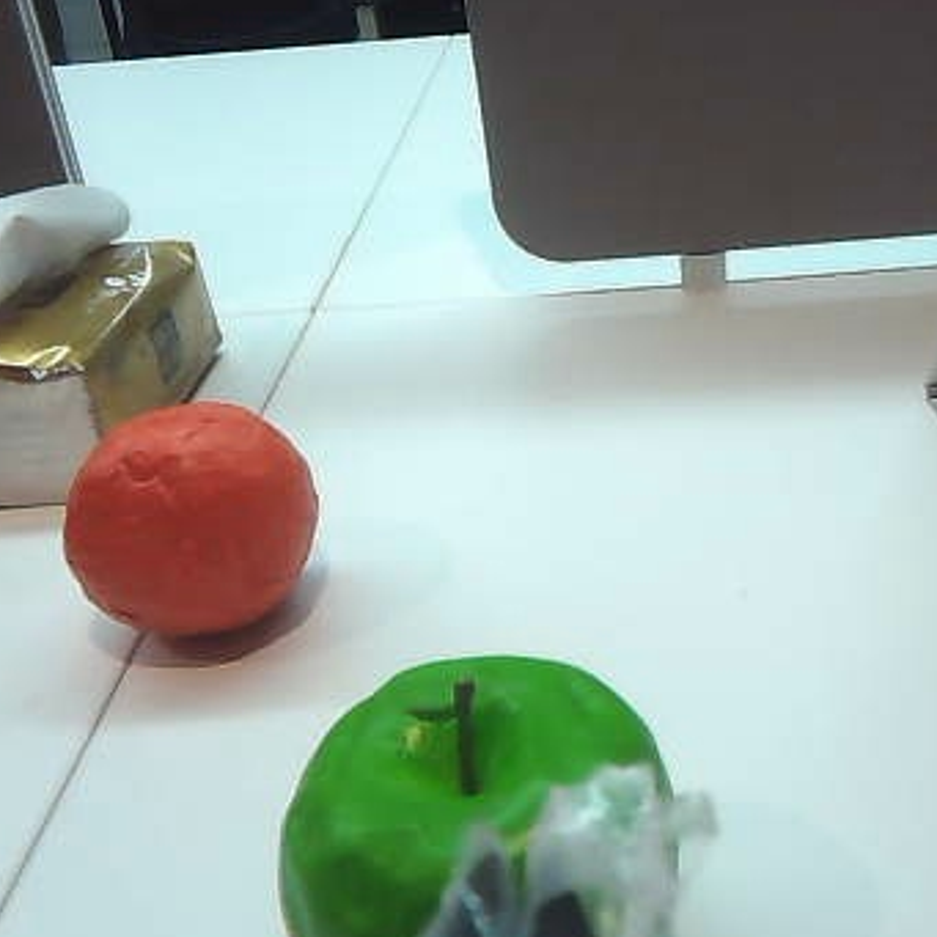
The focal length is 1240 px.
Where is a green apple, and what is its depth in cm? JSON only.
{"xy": [460, 743], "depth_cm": 24.6}
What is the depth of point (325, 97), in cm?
107.8
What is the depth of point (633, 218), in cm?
61.4
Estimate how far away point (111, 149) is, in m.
0.965
